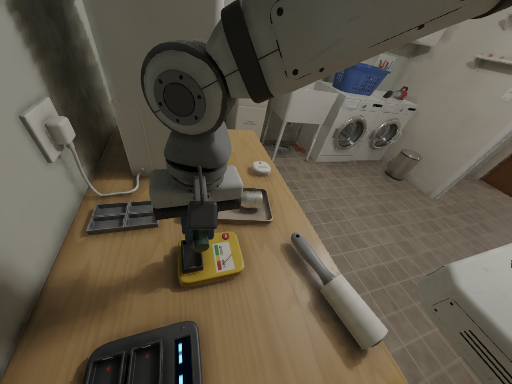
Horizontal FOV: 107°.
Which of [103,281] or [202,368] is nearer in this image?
[202,368]

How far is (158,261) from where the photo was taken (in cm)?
36.0

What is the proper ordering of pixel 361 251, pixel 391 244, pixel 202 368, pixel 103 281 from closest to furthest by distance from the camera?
pixel 202 368
pixel 103 281
pixel 361 251
pixel 391 244

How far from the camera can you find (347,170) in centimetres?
258.1

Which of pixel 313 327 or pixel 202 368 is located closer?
pixel 202 368

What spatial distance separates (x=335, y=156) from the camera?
2.599m

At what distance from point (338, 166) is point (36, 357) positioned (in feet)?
9.254

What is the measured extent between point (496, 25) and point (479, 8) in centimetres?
323.2

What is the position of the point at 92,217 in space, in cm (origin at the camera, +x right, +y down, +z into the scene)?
(-33.1, 5.2, 38.5)

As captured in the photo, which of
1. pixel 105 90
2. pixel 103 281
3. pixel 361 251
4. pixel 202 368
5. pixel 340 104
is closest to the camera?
pixel 202 368

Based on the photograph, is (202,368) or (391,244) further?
(391,244)

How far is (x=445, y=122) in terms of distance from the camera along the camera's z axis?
228.2cm

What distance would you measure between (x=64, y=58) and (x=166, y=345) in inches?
23.03

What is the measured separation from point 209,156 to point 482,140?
3.088 m

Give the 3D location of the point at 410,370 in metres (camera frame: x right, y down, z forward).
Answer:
(0.851, 0.983, 1.047)

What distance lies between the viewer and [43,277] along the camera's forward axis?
304mm

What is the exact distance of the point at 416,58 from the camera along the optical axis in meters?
2.516

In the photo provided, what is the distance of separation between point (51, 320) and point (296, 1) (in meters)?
0.461

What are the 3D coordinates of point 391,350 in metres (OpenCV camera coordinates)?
(0.785, 0.918, 1.101)

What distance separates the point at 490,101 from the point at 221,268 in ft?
10.214

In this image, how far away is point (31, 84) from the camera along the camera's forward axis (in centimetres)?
30.7

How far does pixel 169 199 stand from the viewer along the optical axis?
0.221 meters

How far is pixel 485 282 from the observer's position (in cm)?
33.0
